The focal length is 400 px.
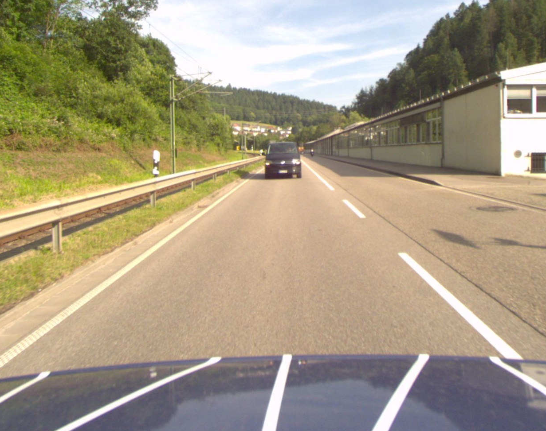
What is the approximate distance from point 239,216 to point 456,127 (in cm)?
1574

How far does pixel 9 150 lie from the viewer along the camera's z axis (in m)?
21.1

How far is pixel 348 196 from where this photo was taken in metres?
13.2

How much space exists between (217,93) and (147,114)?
36.7ft

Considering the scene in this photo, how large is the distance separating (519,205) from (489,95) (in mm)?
9206

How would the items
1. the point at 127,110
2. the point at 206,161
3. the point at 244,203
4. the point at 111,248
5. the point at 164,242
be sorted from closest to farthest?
the point at 111,248
the point at 164,242
the point at 244,203
the point at 127,110
the point at 206,161

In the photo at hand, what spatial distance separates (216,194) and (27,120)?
47.3 feet

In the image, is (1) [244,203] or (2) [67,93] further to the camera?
(2) [67,93]

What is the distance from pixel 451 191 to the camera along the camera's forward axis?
1354cm

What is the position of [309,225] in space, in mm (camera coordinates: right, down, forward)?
(801, 188, 8747)

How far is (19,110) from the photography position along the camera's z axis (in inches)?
995

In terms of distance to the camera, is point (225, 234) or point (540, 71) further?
point (540, 71)

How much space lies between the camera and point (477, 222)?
8210 mm

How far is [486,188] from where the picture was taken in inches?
542

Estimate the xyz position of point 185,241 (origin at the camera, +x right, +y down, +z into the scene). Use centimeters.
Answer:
(-161, 44, 772)

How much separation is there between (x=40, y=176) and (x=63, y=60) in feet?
154

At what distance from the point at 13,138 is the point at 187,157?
2660 cm

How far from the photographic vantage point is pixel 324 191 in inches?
595

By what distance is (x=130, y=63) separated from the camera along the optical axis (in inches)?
2414

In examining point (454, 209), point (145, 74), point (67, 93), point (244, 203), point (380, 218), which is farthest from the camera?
point (145, 74)

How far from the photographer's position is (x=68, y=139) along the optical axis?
88.7ft

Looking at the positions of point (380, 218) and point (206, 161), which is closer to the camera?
point (380, 218)

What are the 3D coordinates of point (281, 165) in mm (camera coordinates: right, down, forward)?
(477, -2563, 20181)
